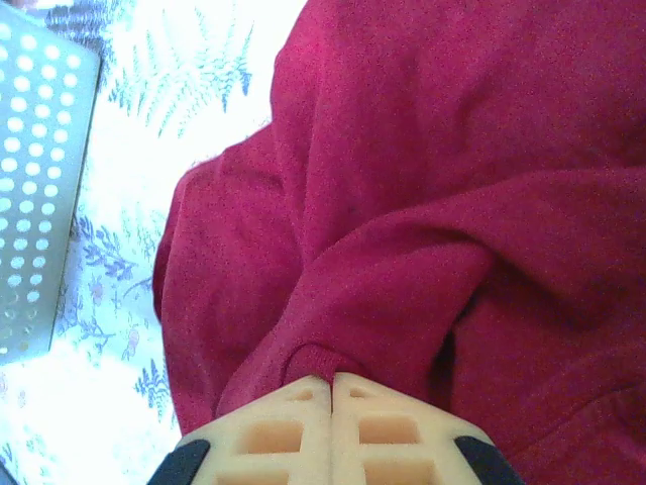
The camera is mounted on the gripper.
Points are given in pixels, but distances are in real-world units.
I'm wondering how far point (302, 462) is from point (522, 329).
My estimate is 10.3 cm.
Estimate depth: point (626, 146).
14.1 cm from the camera.
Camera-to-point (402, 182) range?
The depth is 17.0 cm.
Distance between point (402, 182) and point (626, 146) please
Just about 8.2 cm.
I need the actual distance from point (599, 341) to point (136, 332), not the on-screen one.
Around 28.1 cm, point to point.
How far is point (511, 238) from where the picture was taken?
12.6 cm.
